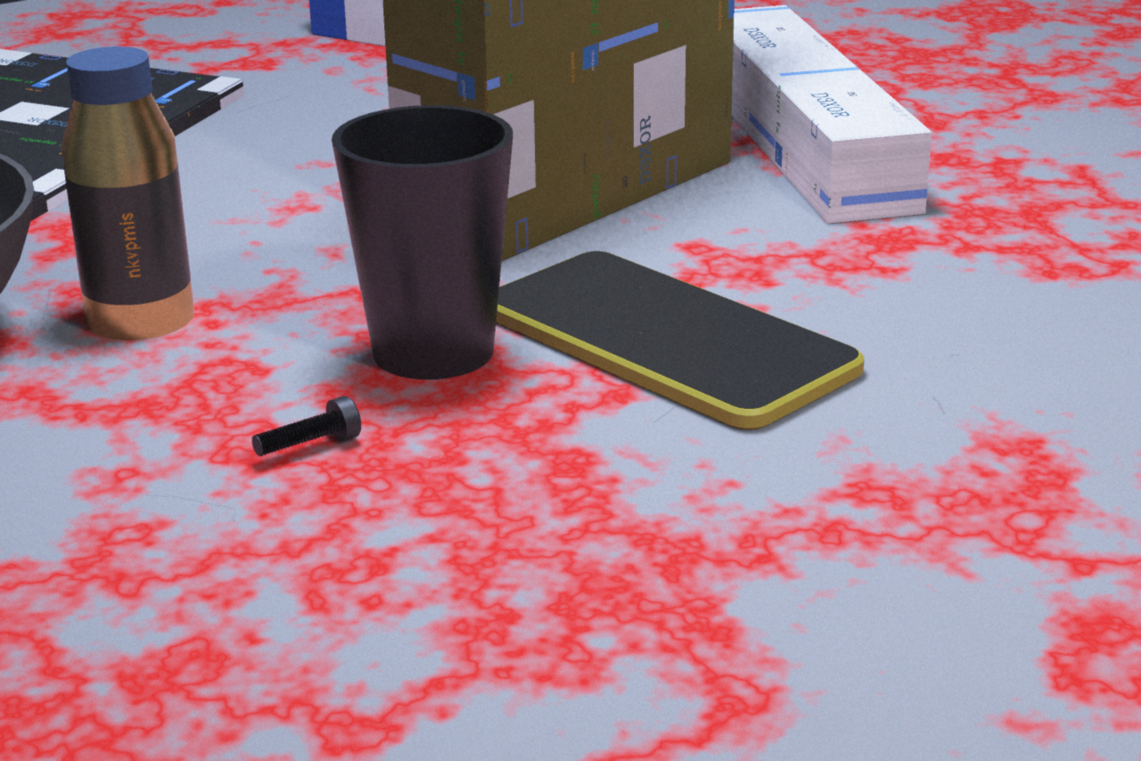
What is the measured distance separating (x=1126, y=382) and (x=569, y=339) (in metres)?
0.206

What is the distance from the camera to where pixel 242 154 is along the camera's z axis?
0.924 metres

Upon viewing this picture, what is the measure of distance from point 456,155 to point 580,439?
12.7 centimetres

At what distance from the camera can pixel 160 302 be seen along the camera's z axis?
0.739 metres

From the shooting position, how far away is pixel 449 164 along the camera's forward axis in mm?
662

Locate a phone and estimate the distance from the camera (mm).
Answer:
(677,339), 718 mm

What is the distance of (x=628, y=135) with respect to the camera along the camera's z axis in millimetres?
842

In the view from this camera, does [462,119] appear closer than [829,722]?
No

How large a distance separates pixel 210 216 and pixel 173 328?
4.72 inches

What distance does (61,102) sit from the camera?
3.177ft

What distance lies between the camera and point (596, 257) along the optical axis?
78.8 centimetres

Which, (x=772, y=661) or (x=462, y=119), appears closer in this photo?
(x=772, y=661)

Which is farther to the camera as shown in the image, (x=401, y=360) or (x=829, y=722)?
(x=401, y=360)

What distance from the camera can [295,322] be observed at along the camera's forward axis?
75.5 centimetres

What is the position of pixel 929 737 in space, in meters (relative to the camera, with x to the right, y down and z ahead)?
(0.097, 0.096, 0.516)

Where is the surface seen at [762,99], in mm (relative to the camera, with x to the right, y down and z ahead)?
(91, -134, 910)

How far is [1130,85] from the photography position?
39.40 inches

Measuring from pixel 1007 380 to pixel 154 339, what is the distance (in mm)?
325

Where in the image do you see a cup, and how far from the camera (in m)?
(427, 233), 0.674 m
